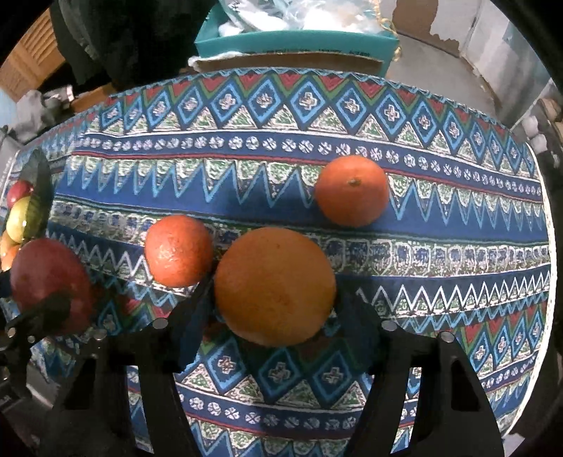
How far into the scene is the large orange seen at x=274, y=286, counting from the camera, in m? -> I'd say 0.091 metres.
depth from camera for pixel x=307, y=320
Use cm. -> 9.3 centimetres.
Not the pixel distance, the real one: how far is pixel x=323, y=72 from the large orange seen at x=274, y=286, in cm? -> It comes to 18.3 centimetres.
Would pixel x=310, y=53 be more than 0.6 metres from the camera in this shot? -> No.
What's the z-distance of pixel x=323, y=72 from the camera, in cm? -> That's 15.6 centimetres.
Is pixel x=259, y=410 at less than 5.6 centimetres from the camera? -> No.
